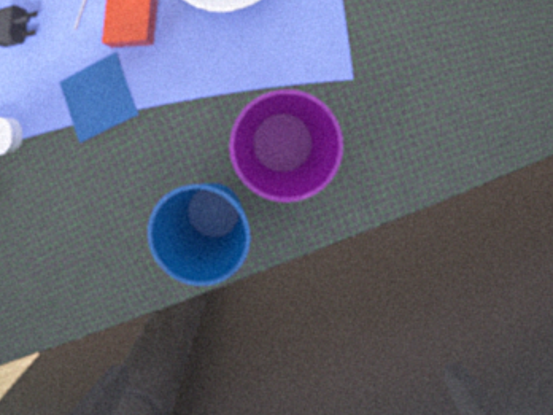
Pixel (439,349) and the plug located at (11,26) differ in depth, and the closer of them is the plug located at (11,26).
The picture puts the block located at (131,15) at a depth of 32.7 centimetres.
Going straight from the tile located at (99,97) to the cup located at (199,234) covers 17.7 centimetres.
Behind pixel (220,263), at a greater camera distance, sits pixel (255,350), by 26.1 centimetres.
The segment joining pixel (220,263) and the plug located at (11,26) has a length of 33.4 centimetres.
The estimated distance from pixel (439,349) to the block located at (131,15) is 49.9 centimetres.
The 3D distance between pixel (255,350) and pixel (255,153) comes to 35.5 centimetres.
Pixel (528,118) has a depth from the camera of 38.2 centimetres.
